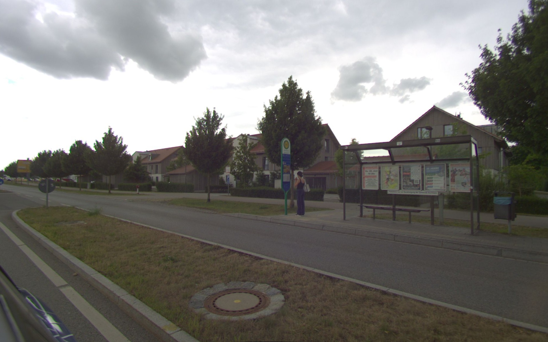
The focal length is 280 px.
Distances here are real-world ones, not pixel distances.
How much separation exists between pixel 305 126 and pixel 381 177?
490 centimetres

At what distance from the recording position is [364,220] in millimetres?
9776

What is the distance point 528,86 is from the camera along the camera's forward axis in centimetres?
735

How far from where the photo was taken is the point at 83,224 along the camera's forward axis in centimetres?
831

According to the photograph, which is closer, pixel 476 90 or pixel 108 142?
pixel 476 90

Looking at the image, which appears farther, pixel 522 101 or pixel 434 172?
pixel 434 172

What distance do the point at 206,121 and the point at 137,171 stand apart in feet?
120

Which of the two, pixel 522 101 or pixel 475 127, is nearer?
pixel 522 101

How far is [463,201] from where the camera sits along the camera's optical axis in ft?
44.6

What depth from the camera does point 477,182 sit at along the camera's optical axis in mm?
8420

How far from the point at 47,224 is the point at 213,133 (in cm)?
1210

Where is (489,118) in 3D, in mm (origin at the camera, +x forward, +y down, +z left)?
(8904, -1577, -6867)

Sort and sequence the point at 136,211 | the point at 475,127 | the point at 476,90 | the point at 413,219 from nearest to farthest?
the point at 476,90 < the point at 413,219 < the point at 136,211 < the point at 475,127

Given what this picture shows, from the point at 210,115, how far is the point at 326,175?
72.0ft

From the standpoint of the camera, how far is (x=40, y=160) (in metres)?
55.8

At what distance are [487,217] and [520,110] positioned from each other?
5.15m

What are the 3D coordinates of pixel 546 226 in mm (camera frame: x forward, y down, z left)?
(8997, 1739, -8746)

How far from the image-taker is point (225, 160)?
20278 mm

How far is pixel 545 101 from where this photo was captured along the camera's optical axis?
24.4ft

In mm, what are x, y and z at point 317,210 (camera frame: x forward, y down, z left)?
(14368, 1965, -2419)

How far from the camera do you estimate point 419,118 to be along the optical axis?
110 feet

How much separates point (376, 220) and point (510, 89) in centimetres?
523

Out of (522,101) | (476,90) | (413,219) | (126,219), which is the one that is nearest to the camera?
(522,101)
